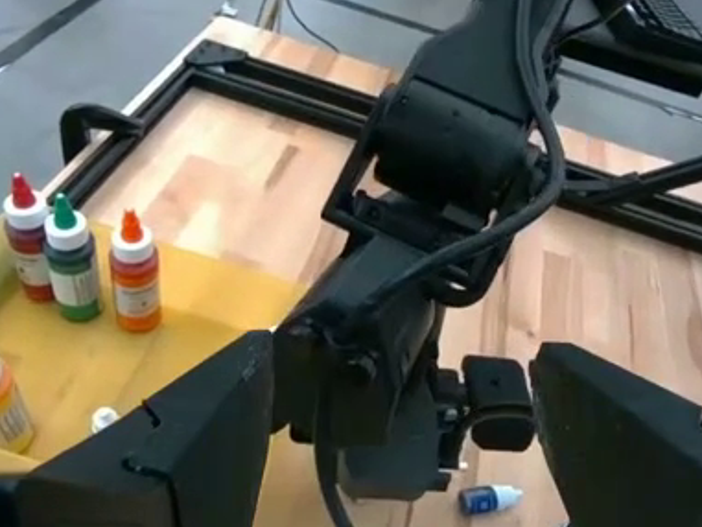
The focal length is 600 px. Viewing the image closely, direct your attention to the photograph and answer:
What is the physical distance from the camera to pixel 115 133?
2.003 feet

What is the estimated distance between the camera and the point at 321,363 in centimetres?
23.5

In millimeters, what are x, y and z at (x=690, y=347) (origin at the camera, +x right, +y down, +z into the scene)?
(340, 84, 594)

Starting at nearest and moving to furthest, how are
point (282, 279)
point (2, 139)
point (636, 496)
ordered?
point (636, 496) < point (282, 279) < point (2, 139)

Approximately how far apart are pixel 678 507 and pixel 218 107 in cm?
69.5

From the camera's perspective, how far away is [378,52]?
8.334 feet

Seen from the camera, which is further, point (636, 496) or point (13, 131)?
point (13, 131)

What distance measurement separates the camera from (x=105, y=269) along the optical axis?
50.5 cm

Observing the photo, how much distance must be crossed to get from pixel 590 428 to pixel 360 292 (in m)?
0.15

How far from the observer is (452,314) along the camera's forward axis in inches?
22.10

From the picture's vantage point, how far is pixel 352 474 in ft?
0.95

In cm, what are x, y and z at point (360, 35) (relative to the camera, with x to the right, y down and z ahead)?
(3.9, -99.7, 259.8)

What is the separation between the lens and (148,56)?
2242 millimetres

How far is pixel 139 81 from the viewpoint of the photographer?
2126mm

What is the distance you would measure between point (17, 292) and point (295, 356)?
35.1cm

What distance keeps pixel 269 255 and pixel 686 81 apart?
75.1cm

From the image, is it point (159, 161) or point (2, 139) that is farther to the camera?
point (2, 139)

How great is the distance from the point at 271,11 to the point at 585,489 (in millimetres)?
1377

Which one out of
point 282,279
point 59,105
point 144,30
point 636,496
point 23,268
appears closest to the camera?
point 636,496

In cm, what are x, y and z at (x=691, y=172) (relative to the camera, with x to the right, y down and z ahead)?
(36.3, -9.7, 62.9)

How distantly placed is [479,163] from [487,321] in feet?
1.08

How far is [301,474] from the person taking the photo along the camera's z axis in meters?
0.43

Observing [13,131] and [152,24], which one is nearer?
[13,131]
